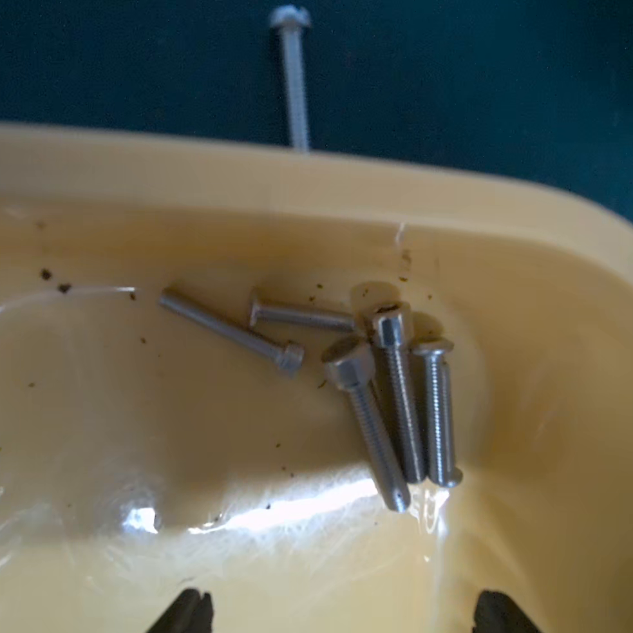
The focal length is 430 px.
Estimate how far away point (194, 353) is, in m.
0.107
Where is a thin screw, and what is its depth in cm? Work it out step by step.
Pixel: (438, 407)
Opposite edges: (431, 338), (442, 485)
Apparent size = √((442 - 431)² + (485 - 338)²) = 147 px
Physical size ≈ 3.9 cm
Depth = focal length × physical size / apparent size = 430 × 3.9 / 147 = 11.4 cm
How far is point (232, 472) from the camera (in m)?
0.116
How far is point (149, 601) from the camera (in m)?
0.119
